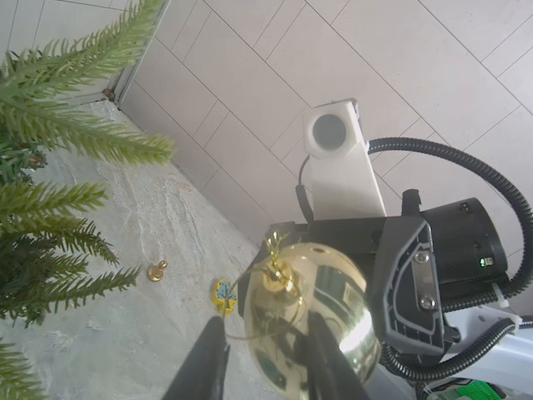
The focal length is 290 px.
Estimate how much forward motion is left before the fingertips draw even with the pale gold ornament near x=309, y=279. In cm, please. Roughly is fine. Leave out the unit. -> 2
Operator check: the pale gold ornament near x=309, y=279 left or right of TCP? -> right
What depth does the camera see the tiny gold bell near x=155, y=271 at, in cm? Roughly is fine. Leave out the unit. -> 48
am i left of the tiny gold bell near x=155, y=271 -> No
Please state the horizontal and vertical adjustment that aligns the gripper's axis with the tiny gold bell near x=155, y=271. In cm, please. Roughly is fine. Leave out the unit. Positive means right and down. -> (-18, 28)
